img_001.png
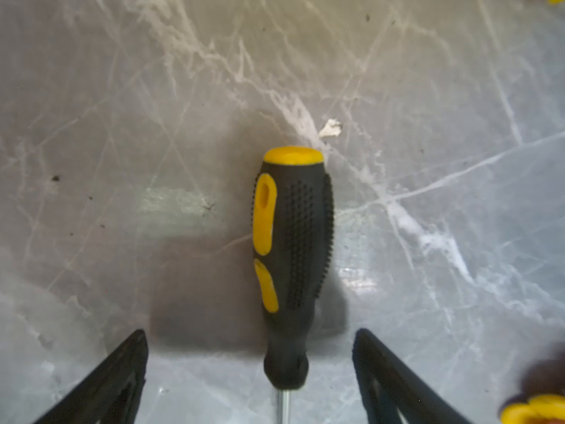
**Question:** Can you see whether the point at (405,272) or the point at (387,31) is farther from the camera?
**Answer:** point at (405,272)

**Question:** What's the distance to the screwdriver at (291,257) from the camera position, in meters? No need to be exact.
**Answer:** 0.07

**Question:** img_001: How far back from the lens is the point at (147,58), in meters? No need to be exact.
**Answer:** 0.07

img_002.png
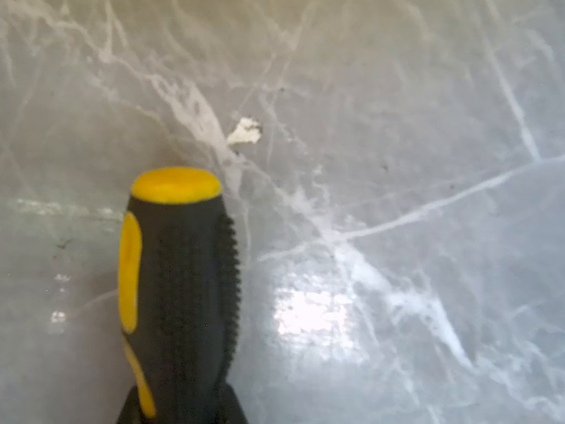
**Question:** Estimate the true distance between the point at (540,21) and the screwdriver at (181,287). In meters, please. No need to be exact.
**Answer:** 0.10

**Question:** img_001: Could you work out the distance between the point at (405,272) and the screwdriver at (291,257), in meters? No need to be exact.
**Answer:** 0.06

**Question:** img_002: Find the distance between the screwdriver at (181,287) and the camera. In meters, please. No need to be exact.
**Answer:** 0.06

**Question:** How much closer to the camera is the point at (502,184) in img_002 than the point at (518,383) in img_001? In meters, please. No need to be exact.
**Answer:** 0.02

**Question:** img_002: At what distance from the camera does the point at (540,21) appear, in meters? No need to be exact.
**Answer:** 0.10

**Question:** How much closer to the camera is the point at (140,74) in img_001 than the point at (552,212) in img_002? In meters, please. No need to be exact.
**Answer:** 0.04

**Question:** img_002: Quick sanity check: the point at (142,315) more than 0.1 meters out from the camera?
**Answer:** no

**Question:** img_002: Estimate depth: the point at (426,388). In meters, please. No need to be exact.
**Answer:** 0.11

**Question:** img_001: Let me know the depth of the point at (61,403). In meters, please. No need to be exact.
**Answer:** 0.05

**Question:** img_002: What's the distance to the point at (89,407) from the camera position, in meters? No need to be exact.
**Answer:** 0.09

